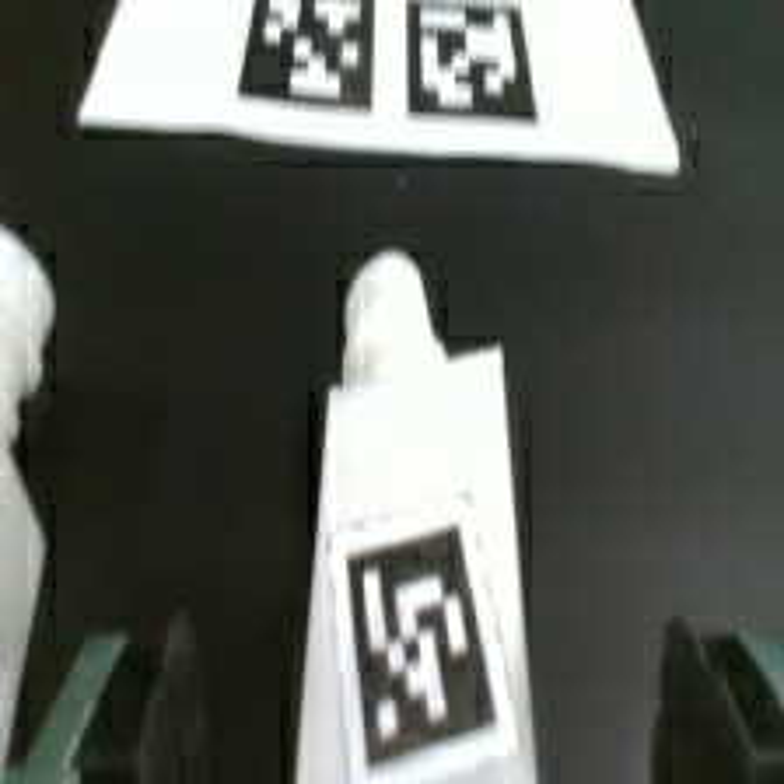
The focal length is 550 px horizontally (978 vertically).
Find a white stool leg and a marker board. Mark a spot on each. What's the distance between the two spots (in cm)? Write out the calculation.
White stool leg: at (414, 526), depth ≈ 9.5 cm
Marker board: at (386, 71), depth ≈ 21.3 cm
Gap in the image plane ≈ 8.2 cm
Depth gap = 21.3 - 9.5 = 11.8 cm
Total distance = √(gap in the image plane² + depth gap²) = √(8.2² + 11.8²) = 14.4 cm
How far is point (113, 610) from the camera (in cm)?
12.3
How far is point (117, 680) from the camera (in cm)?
7.2
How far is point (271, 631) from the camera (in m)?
0.124
